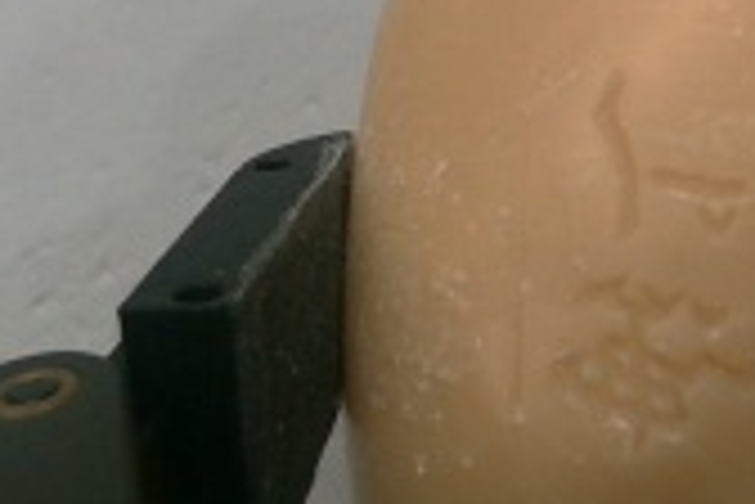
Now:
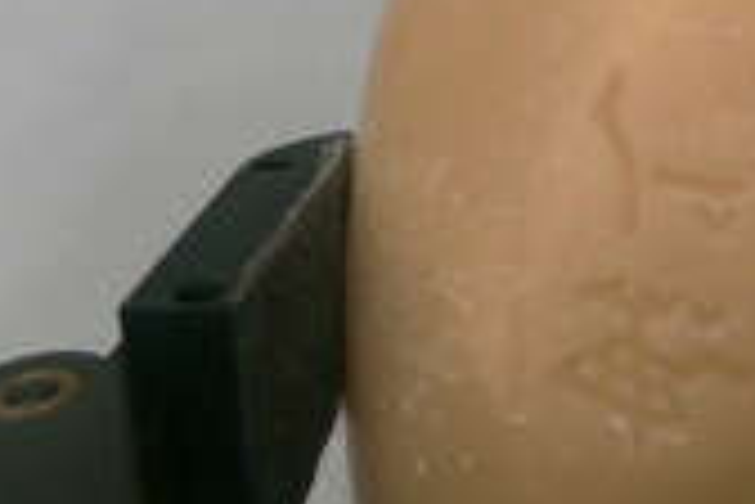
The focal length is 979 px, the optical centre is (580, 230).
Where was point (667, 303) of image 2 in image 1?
moved
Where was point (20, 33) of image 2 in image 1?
out of view
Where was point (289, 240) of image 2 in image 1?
on the gripper
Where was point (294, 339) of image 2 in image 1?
on the gripper
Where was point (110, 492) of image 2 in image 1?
on the gripper
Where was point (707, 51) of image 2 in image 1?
moved
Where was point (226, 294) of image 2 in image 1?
on the gripper
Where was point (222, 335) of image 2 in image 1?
on the gripper
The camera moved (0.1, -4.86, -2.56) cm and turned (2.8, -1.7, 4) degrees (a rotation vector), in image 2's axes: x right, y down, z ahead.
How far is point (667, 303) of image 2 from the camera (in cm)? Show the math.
Same point in image 1: it moved, so can't triangulate
Depth ≈ 8.4 cm
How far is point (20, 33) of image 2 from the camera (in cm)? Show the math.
Same point in image 1: out of view, so can't triangulate
Depth ≈ 18.7 cm
